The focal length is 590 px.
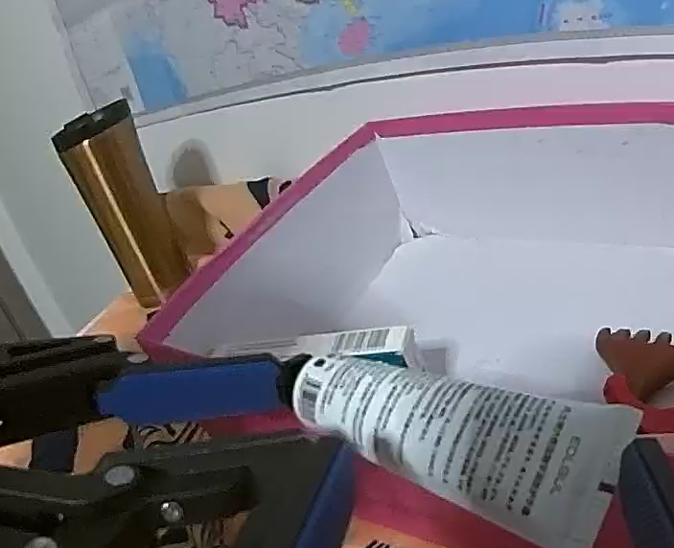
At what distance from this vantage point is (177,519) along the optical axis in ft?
0.390

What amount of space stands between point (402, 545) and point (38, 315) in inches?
57.83

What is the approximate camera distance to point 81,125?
49.9 cm

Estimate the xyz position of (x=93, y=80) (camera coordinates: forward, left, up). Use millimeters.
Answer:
(741, 349, 262)

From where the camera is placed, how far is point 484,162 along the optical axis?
0.390m

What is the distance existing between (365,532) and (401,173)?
267 mm

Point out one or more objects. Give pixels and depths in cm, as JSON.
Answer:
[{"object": "gold flask", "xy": [119, 200], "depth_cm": 53.1}, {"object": "tube", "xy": [459, 430], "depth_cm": 12.9}]

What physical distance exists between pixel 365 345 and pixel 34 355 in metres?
0.153

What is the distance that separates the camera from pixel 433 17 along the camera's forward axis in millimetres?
397

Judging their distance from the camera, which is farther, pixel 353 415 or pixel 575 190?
pixel 575 190

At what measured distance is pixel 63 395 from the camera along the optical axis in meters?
0.169

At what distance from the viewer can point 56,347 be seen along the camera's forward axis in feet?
0.627

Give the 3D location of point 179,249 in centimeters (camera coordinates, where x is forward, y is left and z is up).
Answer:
(58.9, 16.2, 2.6)

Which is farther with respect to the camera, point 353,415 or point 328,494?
point 353,415

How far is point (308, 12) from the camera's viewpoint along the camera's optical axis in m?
0.463

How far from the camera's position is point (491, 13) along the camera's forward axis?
0.367 m

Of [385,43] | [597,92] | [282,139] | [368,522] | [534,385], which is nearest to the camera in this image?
[368,522]

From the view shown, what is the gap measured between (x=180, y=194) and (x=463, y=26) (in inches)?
15.88
